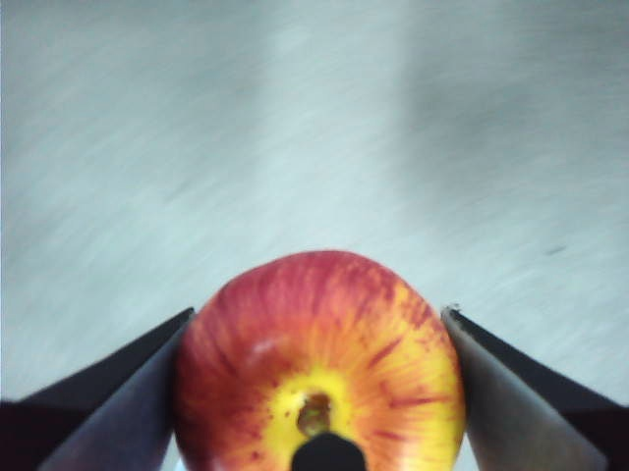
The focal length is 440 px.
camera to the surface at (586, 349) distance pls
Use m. 0.280 meters
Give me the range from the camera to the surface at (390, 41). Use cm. 27.7 centimeters
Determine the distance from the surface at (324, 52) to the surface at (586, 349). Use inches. 9.9 inches
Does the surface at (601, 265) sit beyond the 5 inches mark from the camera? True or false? True
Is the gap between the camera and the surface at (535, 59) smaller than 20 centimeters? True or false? False
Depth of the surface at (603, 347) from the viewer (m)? 0.279 meters
